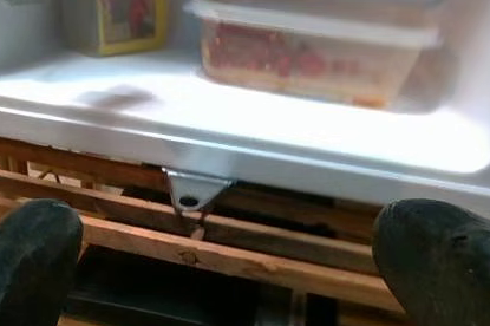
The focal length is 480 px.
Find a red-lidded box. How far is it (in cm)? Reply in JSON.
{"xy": [113, 5], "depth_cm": 40.7}
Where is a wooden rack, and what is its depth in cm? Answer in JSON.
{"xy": [168, 248], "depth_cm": 27.3}
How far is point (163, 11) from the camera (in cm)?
43.4
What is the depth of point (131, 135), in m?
0.32
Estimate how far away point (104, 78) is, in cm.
37.8
